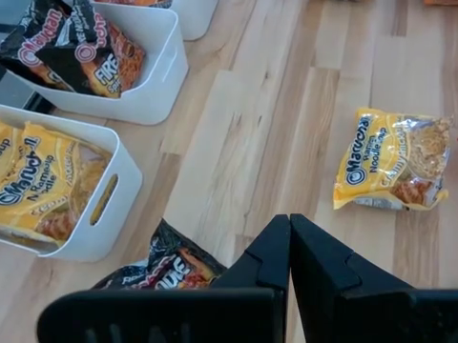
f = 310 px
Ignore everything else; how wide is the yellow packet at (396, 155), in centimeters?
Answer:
10.2 cm
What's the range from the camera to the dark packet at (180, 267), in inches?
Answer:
11.2 in
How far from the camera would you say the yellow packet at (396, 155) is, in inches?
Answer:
12.9 in
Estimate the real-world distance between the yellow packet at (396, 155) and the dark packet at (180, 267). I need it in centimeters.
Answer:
24.6 cm
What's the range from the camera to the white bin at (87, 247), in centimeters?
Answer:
29.9 cm
